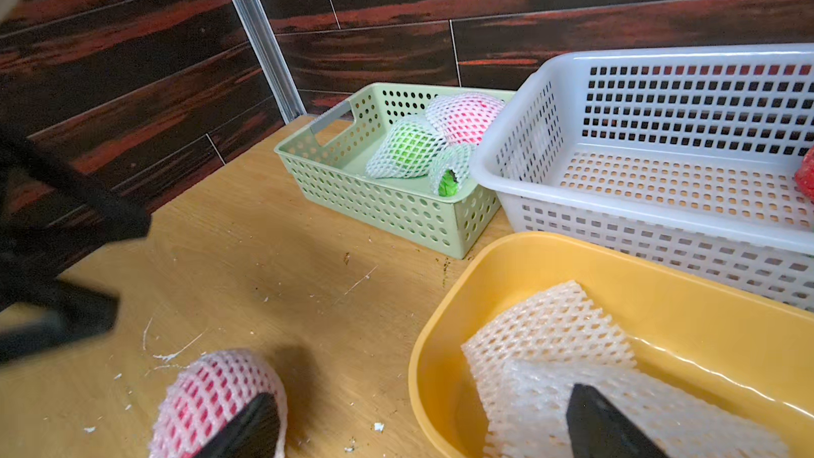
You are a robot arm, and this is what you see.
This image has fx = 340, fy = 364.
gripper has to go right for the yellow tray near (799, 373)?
Yes

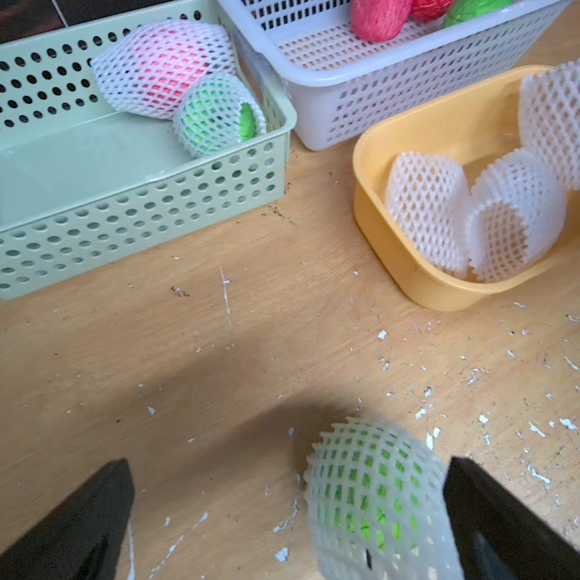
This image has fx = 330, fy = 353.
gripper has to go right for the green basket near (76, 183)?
No

